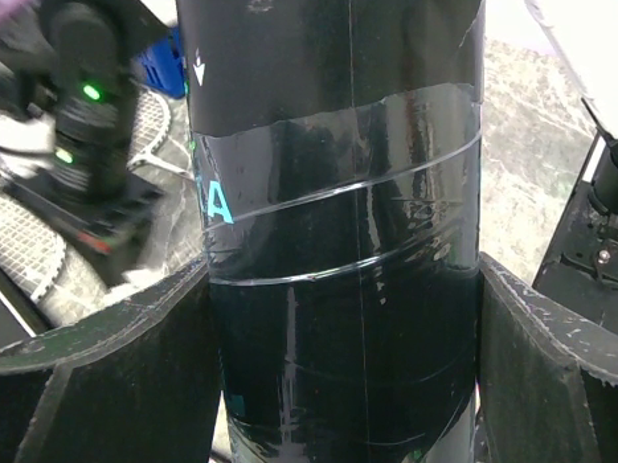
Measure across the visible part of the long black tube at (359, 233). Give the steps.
True span ≈ 5.7 cm
Edges: (205, 233), (477, 233)
Apparent span = 477 − 205 = 272 px
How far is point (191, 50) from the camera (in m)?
0.095
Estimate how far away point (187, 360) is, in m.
0.102
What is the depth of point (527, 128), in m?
0.622
